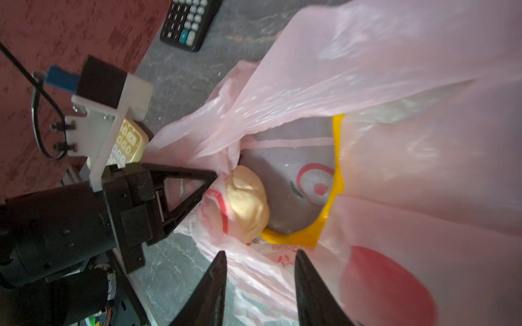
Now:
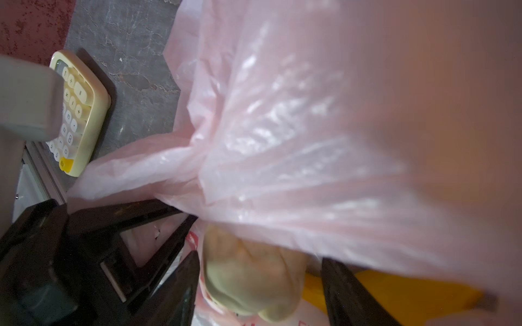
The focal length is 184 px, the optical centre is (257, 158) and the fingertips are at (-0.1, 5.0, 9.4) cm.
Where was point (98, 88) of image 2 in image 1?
[143, 136]
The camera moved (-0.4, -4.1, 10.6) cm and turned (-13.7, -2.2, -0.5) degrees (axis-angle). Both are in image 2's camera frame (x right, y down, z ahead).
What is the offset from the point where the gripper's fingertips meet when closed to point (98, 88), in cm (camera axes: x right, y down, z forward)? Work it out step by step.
Same point in image 1: (143, 136)
Lens distortion: small
Without the rotation = (143, 136) rotated by (13.7, 2.2, 0.5) degrees = (147, 89)
Parallax in x = 147 - 98 = 49 px
Pixels from centre = 147 - 257 = -110 px
Depth = (focal length * move right - pixels from centre * move ahead) / parallax = (184 * (-0.4) - (-110) * 10.6) / 49 = (-73.6 - (-1166)) / 49 = 1092.4 / 49 = 22.3 cm
Right of the camera ~ -19.5 cm
Down from the camera ~ -8.0 cm
From the fingertips = (right, down, depth) - fingertips = (-19.5, -8.0, 22.3) - (-0.1, 5.0, 9.4) = (-19.4, -13.0, 12.9) cm
If I closed now, would that point be between the fingertips? no
